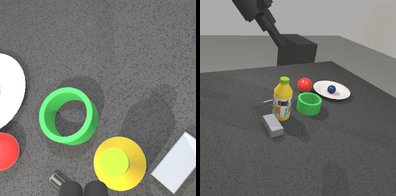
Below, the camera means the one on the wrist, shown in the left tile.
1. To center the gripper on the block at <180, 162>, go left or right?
right
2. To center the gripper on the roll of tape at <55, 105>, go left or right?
left
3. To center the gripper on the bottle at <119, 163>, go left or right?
right
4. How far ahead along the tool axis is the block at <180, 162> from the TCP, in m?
0.170 metres
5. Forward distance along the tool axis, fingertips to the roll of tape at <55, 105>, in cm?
28.1 centimetres
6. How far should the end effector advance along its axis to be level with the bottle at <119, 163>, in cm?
8.8 centimetres
